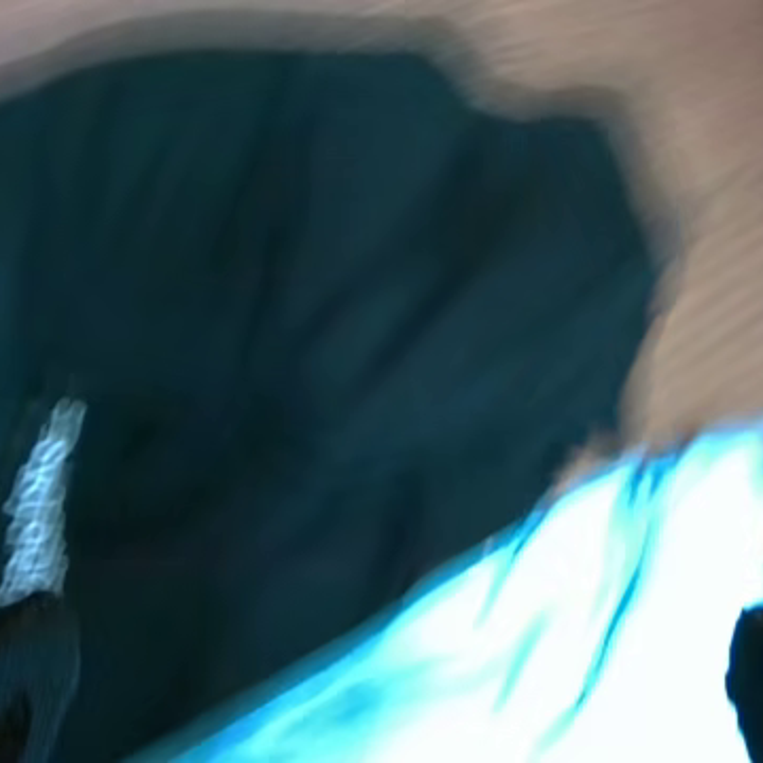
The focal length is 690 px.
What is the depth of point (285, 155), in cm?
26.5
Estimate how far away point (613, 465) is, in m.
0.293
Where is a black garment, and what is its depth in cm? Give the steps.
Position in the image: (232, 242)
Edges: (84, 73), (293, 660)
Size in pixels = sqrt((293 - 84)^2 + (660 - 73)^2) = 623 px
Physical size ≈ 22.6 cm
Distance from the camera = focal length * physical size / size in pixels = 690 * 22.6 / 623 = 25.0 cm
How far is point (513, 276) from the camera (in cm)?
28.4
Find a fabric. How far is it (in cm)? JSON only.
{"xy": [547, 658], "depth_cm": 28.3}
